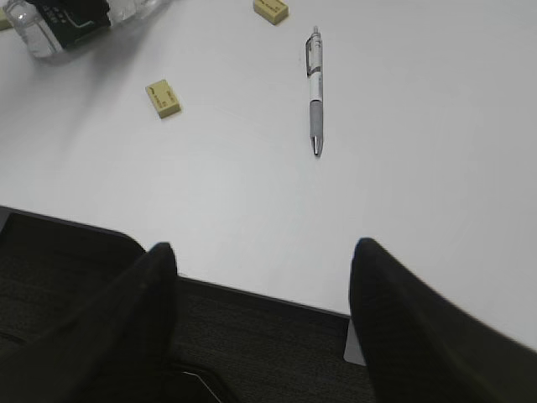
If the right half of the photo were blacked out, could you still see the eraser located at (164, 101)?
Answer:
yes
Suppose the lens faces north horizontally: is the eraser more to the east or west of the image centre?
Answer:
west
